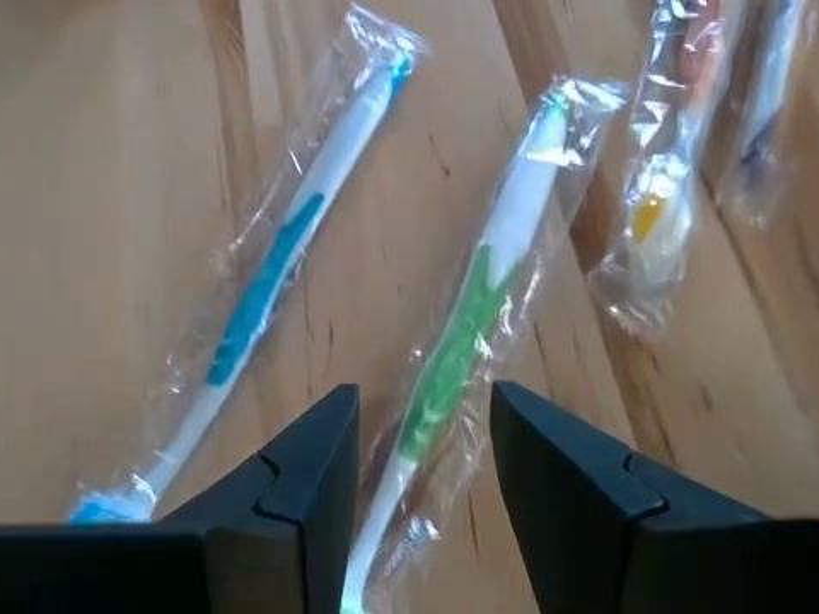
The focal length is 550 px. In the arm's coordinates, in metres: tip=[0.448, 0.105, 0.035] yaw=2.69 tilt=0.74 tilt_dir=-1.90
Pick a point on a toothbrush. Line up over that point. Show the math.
Toothbrush: at (512, 224)
Going straight down, the gripper lands at: (437, 428)
Gap right in the picture ≈ 0.023 m
Gap up in the picture ≈ 0.058 m
Picture right, in the arm's axes = (cos(yaw), sin(yaw)) = (cos(2.69), sin(2.69)) = (-0.900, 0.436)
Picture up, in the arm's axes = (-sin(yaw), cos(yaw)) = (-0.436, -0.900)
Move = gap right · picture right + gap up · picture up = 0.023 · (-0.900, 0.436) + 0.058 · (-0.436, -0.900) = (-0.046, -0.042) m
Goal = tip + move = (0.448, 0.105) + (-0.046, -0.042) = (0.402, 0.063) m
Distance to move = √((-0.046)² + (-0.042)²) = 0.062 m
Already lined up (within 0.02 m)? 0.062 ≥ 0.02, so no
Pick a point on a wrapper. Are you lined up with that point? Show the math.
Wrapper: at (376, 52)
Going straight down, the gripper lands at: (437, 428)
Gap right in the picture ≈ -0.016 m
Gap up in the picture ≈ 0.125 m
Picture right, in the arm's axes = (cos(yaw), sin(yaw)) = (cos(2.69), sin(2.69)) = (-0.900, 0.436)
Picture up, in the arm's axes = (-sin(yaw), cos(yaw)) = (-0.436, -0.900)
Move = gap right · picture right + gap up · picture up = -0.016 · (-0.900, 0.436) + 0.125 · (-0.436, -0.900) = (-0.040, -0.119) m
Goal = tip + move = (0.448, 0.105) + (-0.040, -0.119) = (0.408, -0.014) m
Distance to move = √((-0.040)² + (-0.119)²) = 0.126 m
Lined up (within 0.02 m)? 0.126 ≥ 0.02, so no
